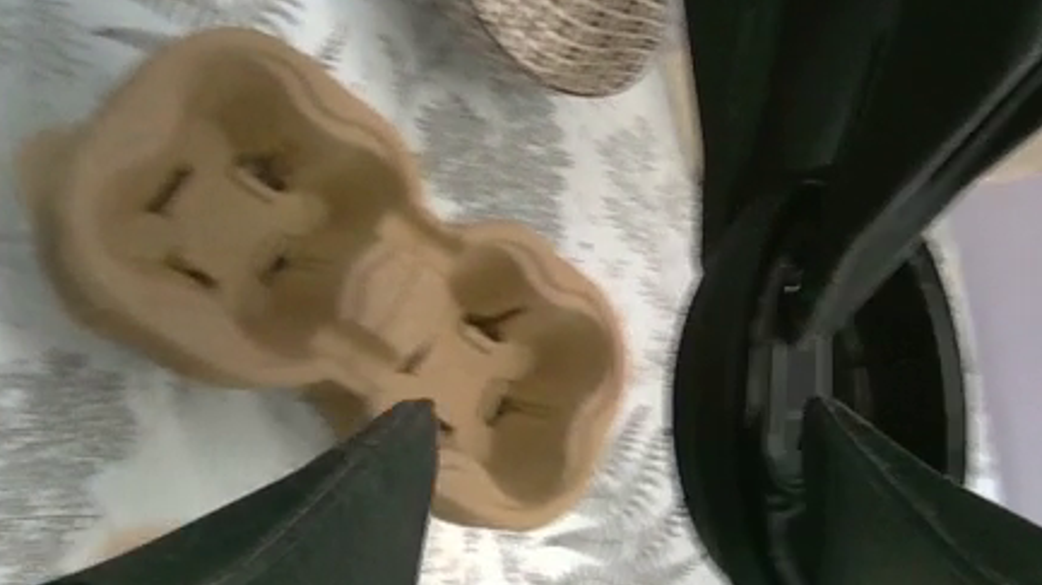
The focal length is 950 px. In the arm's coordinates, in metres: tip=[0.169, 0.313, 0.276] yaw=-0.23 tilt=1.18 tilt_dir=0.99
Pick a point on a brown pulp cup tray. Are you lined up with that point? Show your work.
Brown pulp cup tray: at (234, 225)
Where the gripper would land if lowered straight down: (162, 446)
Offset right in the image ≈ 0.008 m
Offset up in the image ≈ 0.078 m
Image right, in the arm's axes = (cos(yaw), sin(yaw)) = (cos(-0.23), sin(-0.23)) = (0.974, -0.228)
Image up, in the arm's axes = (-sin(yaw), cos(yaw)) = (0.228, 0.974)
Move = offset right × image right + offset up × image up = 0.008 × (0.974, -0.228) + 0.078 × (0.228, 0.974) = (0.026, 0.074) m
New position = tip + move = (0.169, 0.313) + (0.026, 0.074) = (0.195, 0.387) m
Distance to move = √(0.026² + 0.074²) = 0.078 m
Lined up (within 0.02 m)? 0.078 ≥ 0.02, so no
